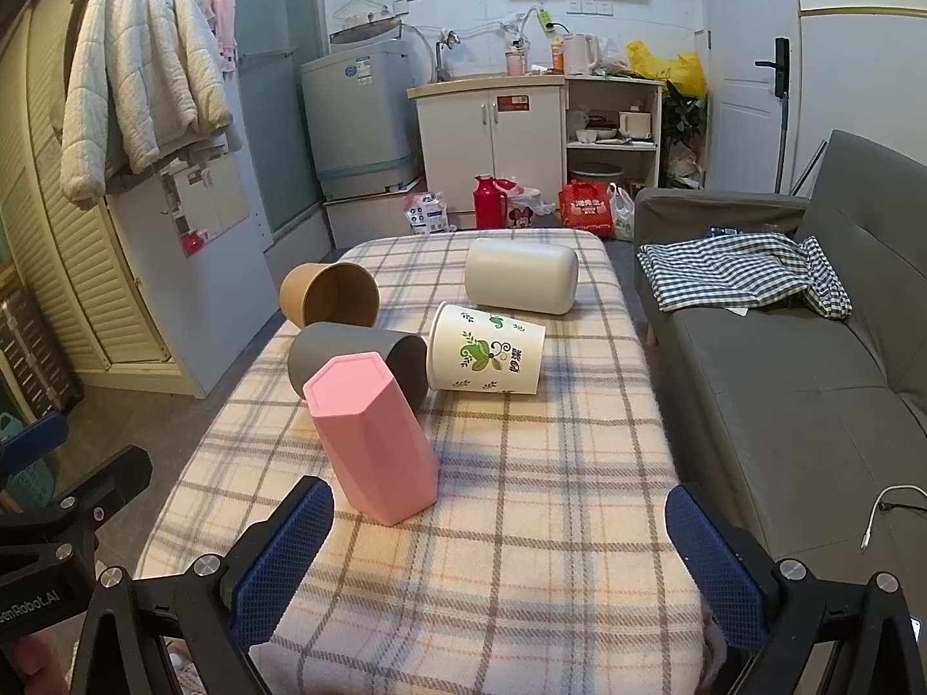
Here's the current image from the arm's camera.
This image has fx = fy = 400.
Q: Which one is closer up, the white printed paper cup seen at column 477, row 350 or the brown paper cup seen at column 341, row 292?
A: white printed paper cup
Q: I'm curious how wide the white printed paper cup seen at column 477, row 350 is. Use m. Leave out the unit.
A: 0.081
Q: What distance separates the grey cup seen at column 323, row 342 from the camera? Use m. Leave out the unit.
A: 0.276
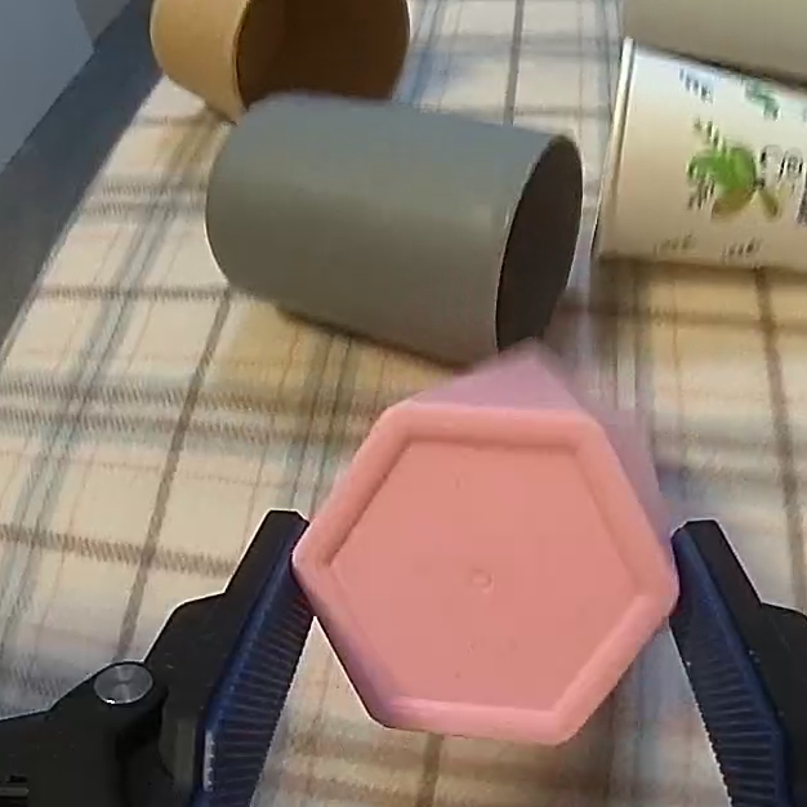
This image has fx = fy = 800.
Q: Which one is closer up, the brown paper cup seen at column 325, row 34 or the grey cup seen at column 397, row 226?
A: grey cup
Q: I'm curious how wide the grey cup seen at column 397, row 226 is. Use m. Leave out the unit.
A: 0.066
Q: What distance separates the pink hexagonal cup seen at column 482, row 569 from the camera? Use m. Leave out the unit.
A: 0.100
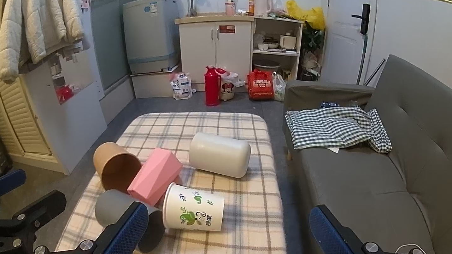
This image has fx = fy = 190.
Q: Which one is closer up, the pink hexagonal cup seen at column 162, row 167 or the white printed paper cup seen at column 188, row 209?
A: white printed paper cup
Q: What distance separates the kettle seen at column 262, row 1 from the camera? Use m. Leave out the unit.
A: 1.476
